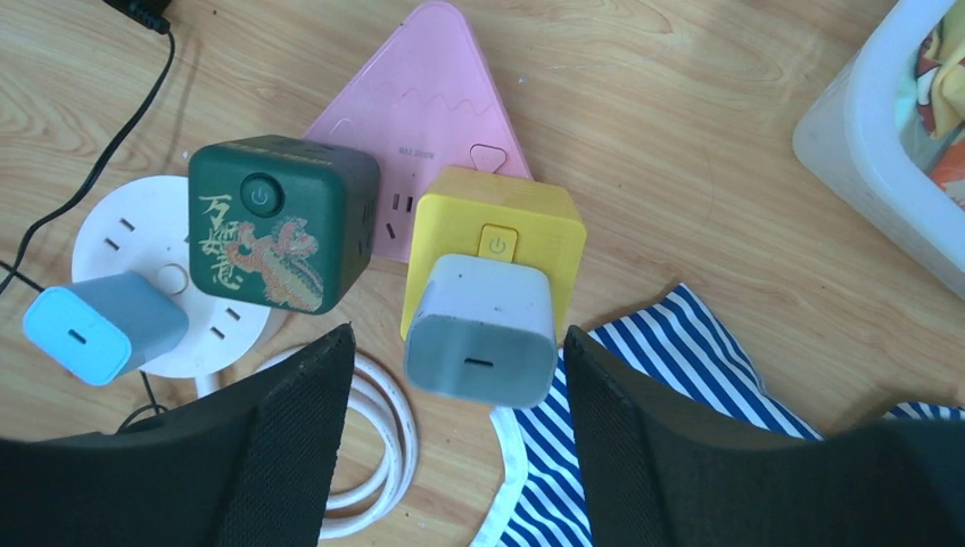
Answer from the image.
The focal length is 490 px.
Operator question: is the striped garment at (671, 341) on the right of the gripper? yes
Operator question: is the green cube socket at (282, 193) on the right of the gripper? no
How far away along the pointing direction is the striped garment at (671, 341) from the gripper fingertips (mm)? 53 mm from the fingertips.
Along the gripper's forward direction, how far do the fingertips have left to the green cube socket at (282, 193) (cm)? About 4.8 cm, forward only.
